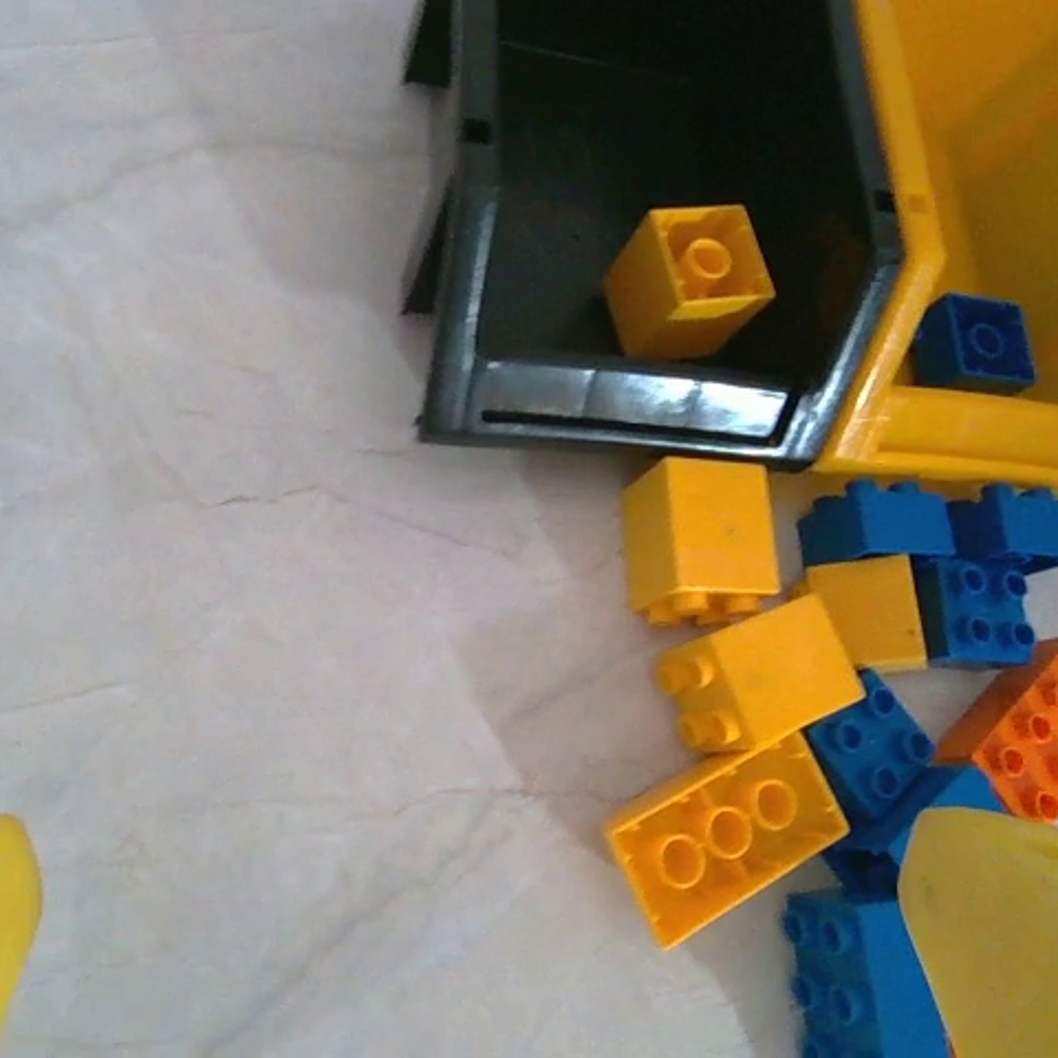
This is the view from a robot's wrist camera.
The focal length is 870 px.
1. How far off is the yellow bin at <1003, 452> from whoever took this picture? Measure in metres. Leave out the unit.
0.269
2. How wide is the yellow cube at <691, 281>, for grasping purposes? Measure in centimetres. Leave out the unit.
5.0
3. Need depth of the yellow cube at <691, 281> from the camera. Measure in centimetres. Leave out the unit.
25.5
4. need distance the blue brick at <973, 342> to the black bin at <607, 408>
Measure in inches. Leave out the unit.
5.9
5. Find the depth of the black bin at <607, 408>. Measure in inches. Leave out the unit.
9.4
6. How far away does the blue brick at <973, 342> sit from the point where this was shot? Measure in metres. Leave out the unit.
0.296
